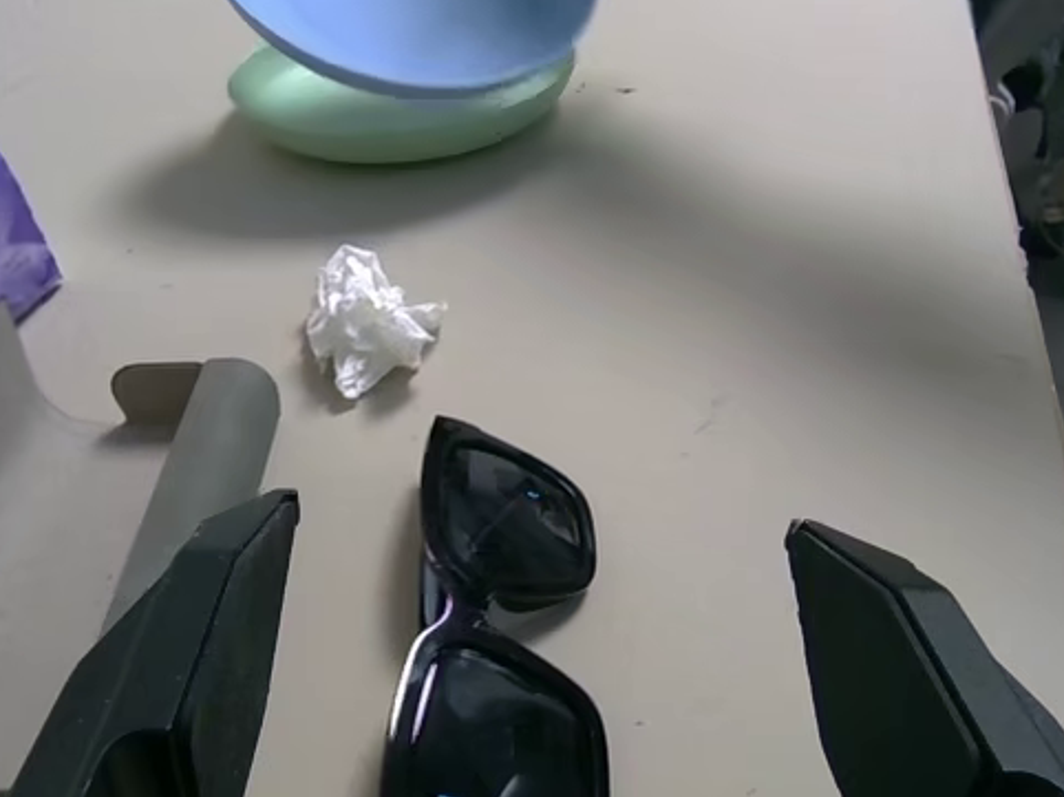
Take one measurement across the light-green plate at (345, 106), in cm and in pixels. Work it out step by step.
Actual size ~ 16.4 cm
Endpoints: (232, 101), (545, 115)
Apparent size = sqrt((545 - 232)**2 + (115 - 101)**2) = 313 px
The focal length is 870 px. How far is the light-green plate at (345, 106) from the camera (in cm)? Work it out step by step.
Depth = focal length * actual size / apparent size = 870 * 16.4 / 313 = 45.6 cm
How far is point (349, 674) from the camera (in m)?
0.24
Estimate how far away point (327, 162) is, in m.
0.46
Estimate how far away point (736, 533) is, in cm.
26.5
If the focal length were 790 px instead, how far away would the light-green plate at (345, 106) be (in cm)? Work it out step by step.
Depth = focal length * actual size / apparent size = 790 * 16.4 / 313 = 41.4 cm
